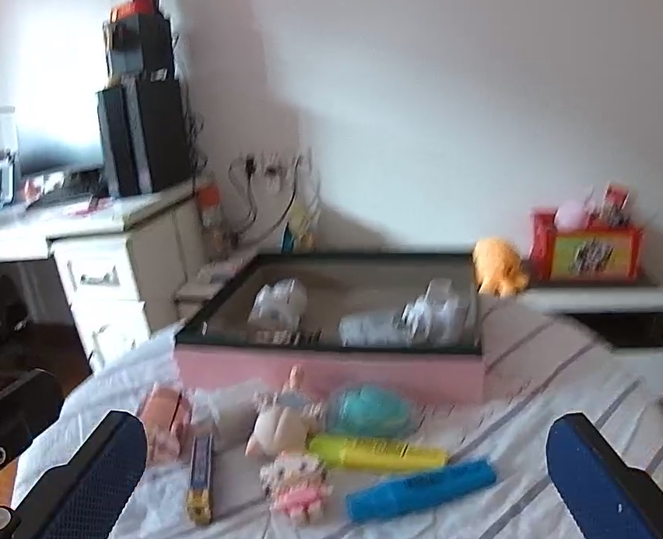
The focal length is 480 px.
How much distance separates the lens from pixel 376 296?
0.60 metres

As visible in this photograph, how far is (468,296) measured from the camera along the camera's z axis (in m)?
0.57

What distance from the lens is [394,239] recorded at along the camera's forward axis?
5.333ft

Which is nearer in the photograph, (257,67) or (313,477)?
(313,477)

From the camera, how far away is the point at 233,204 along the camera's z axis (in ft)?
5.52

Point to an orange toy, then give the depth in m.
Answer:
[496, 267], 1.280 m

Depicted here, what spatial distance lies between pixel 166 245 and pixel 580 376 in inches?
49.59

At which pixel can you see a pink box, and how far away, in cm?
(337,376), 40.1 cm

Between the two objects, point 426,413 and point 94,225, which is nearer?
point 426,413

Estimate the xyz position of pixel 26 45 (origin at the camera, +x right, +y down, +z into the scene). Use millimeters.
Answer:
(-1382, -1019, 1671)

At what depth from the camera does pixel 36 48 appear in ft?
5.46

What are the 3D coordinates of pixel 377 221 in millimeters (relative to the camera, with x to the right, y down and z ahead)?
(154, -164, 1620)

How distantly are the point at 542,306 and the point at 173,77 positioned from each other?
53.22 inches

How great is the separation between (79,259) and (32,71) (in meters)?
1.14

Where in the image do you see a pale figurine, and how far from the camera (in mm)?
(278,422), 343 mm

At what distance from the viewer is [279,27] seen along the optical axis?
1.46 m

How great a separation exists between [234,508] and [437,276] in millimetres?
390

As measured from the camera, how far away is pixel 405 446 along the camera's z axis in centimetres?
32.9

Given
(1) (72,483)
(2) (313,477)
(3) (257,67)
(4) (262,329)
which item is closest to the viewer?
(1) (72,483)

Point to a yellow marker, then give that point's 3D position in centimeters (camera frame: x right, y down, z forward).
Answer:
(380, 453), at (3.4, 13.2, 32.5)

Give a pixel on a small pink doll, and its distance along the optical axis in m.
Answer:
(296, 488), 0.293 m

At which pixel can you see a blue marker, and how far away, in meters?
(419, 488), 0.286 meters

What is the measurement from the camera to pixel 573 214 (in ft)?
4.30
